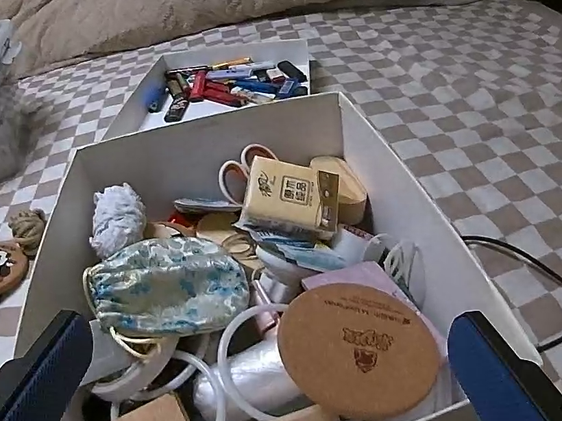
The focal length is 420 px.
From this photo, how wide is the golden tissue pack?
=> 0.073 metres wide.
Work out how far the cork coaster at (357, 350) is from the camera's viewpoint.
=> About 0.218 metres from the camera.
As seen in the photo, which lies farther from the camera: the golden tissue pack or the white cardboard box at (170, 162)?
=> The white cardboard box is the more distant one.
